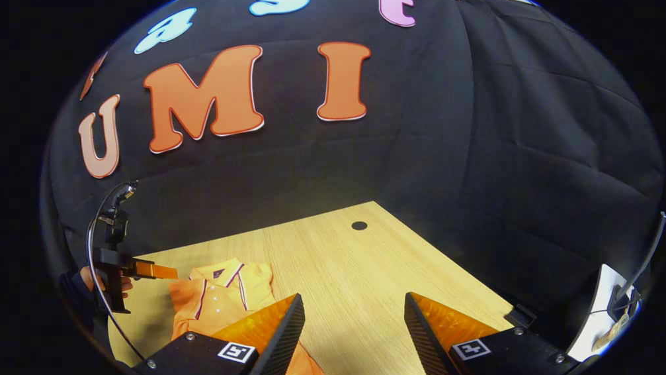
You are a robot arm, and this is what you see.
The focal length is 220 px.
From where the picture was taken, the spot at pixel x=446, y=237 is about 31.1 inches away.
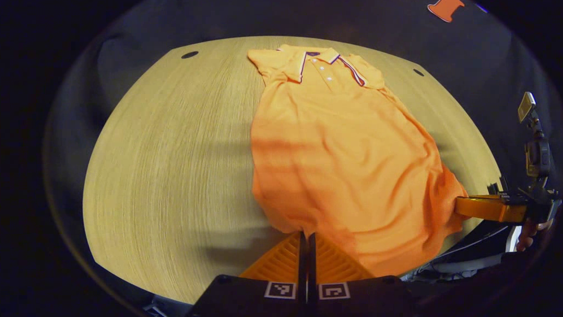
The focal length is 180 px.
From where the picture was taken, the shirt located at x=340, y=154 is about 8.5 inches away.
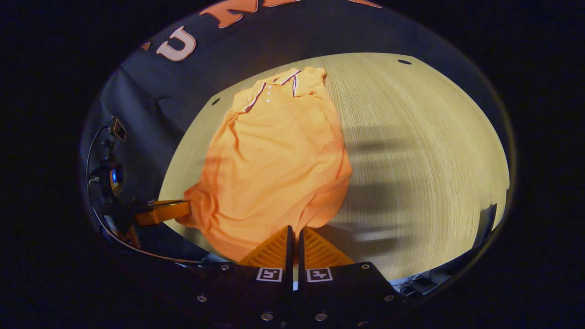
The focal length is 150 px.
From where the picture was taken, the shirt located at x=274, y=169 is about 8.2 inches away.
